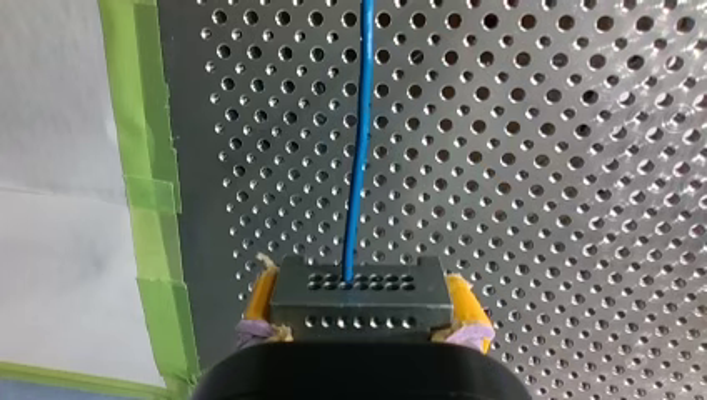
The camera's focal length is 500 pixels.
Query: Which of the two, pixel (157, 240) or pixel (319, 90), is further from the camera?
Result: pixel (157, 240)
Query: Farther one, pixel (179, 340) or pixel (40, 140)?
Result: pixel (179, 340)
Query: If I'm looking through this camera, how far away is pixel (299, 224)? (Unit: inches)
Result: around 14.4 inches
